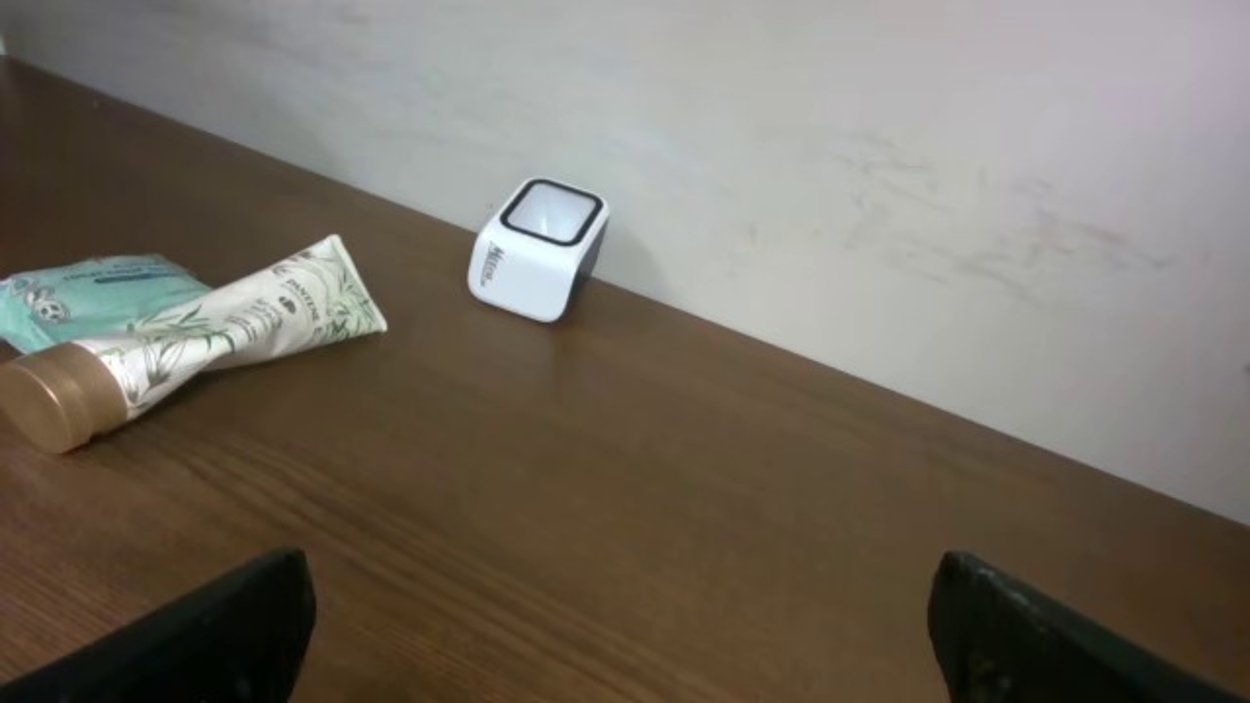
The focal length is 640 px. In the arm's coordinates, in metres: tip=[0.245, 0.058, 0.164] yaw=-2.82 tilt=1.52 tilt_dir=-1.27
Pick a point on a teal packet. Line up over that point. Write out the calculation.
Teal packet: at (75, 301)
Spot straight below the gripper: below the image
Offset right in the image ≈ -0.280 m
Offset up in the image ≈ 0.252 m
Image right, in the arm's axes = (cos(yaw), sin(yaw)) = (cos(-2.82), sin(-2.82)) = (-0.949, -0.316)
Image up, in the arm's axes = (-sin(yaw), cos(yaw)) = (0.316, -0.949)
Move = offset right × image right + offset up × image up = -0.280 × (-0.949, -0.316) + 0.252 × (0.316, -0.949) = (0.345, -0.151) m
New position = tip + move = (0.245, 0.058) + (0.345, -0.151) = (0.590, -0.093) m
Distance to move = √(0.345² + (-0.151)²) = 0.377 m
Lined up already (within 0.02 m)? 0.377 ≥ 0.02, so no
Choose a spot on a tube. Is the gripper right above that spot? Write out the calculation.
Tube: at (81, 387)
Spot straight below the gripper: below the image
Offset right in the image ≈ -0.226 m
Offset up in the image ≈ 0.182 m
Image right, in the arm's axes = (cos(yaw), sin(yaw)) = (cos(-2.82), sin(-2.82)) = (-0.949, -0.316)
Image up, in the arm's axes = (-sin(yaw), cos(yaw)) = (0.316, -0.949)
Move = offset right × image right + offset up × image up = -0.226 × (-0.949, -0.316) + 0.182 × (0.316, -0.949) = (0.272, -0.101) m
New position = tip + move = (0.245, 0.058) + (0.272, -0.101) = (0.517, -0.043) m
Distance to move = √(0.272² + (-0.101)²) = 0.290 m
Lined up (within 0.02 m)? 0.290 ≥ 0.02, so no
